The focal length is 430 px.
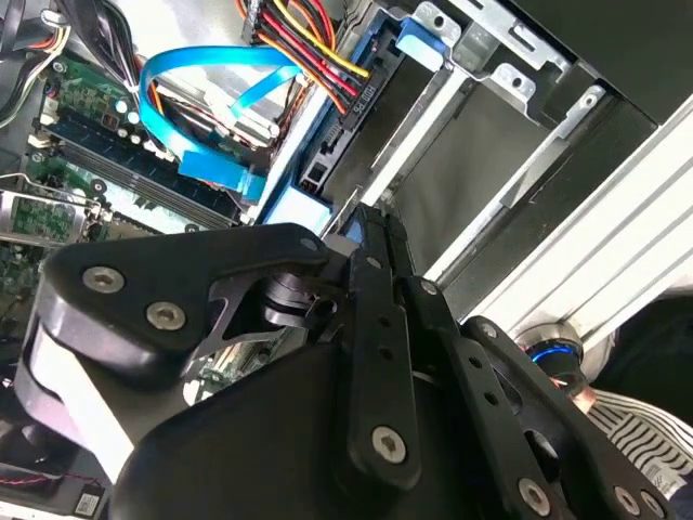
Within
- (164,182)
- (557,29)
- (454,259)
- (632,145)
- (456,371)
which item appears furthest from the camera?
(164,182)

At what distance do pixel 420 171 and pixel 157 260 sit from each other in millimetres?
256

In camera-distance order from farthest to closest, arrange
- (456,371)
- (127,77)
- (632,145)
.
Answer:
1. (127,77)
2. (632,145)
3. (456,371)

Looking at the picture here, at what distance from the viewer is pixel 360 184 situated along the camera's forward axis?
0.180 meters

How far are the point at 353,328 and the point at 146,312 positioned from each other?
0.038 metres

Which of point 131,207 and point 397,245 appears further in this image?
point 131,207

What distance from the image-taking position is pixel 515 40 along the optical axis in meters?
0.135

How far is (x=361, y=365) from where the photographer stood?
7.6 centimetres

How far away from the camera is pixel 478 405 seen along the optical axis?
0.080m

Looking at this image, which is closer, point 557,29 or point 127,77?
point 557,29

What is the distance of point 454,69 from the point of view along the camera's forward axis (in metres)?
0.153

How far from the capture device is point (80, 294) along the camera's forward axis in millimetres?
66

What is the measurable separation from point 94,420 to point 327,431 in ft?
0.116

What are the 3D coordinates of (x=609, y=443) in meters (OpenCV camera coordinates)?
(0.057, 0.040, 0.092)

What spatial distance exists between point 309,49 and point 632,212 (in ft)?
1.115

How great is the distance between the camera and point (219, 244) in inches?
3.70

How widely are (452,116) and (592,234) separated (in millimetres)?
181

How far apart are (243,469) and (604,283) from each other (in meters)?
0.438

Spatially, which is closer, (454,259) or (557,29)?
(557,29)

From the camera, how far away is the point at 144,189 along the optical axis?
0.314 meters

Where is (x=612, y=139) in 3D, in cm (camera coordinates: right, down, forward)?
(9.3, -4.1, 14.8)

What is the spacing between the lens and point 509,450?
0.073 meters

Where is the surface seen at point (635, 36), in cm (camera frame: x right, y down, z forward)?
(8.9, -6.8, 13.0)
